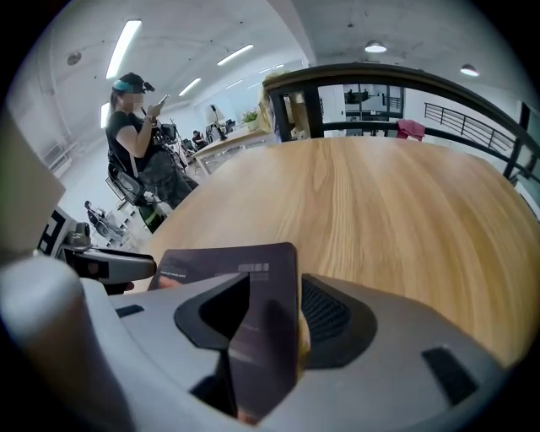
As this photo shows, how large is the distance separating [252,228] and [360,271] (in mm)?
142

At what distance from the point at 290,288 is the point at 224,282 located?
6.5 cm

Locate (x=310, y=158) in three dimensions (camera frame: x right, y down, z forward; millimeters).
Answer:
(90, -135, 298)

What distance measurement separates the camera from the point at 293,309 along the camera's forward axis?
9.5 cm

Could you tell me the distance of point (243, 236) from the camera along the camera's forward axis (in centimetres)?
17.2

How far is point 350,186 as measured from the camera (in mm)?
189

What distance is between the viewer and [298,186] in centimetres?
22.2

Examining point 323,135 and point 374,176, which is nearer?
point 374,176

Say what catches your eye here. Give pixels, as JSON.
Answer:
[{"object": "person", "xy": [135, 118]}]

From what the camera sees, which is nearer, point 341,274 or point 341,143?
point 341,274

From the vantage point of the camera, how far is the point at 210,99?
376.6 cm

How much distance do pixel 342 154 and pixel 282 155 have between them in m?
0.165

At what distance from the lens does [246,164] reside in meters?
0.382

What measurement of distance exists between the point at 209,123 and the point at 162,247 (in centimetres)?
122.1

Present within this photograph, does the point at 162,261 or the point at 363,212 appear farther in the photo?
the point at 162,261

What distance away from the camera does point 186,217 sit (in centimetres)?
25.5

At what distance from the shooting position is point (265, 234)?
165 millimetres

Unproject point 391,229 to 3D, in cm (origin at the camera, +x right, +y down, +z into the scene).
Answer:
(13.9, 2.1, 11.7)
